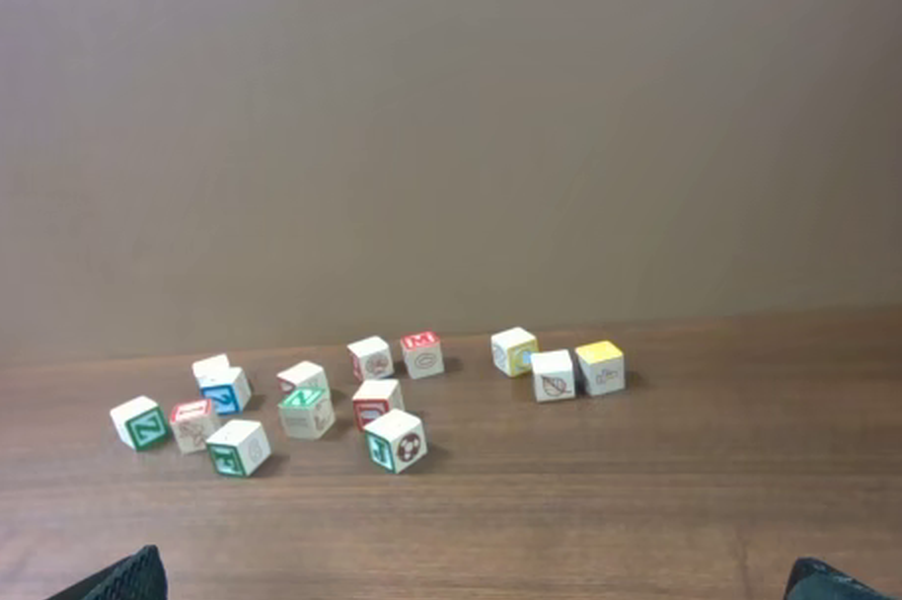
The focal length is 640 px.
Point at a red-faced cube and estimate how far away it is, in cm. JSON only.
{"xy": [375, 397], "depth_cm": 48.9}
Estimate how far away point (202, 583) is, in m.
0.373
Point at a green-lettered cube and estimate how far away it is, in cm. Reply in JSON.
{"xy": [139, 421], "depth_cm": 52.1}
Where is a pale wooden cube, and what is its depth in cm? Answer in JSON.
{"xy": [393, 433], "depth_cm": 44.2}
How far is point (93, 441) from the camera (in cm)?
55.0
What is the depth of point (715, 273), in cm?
59.4
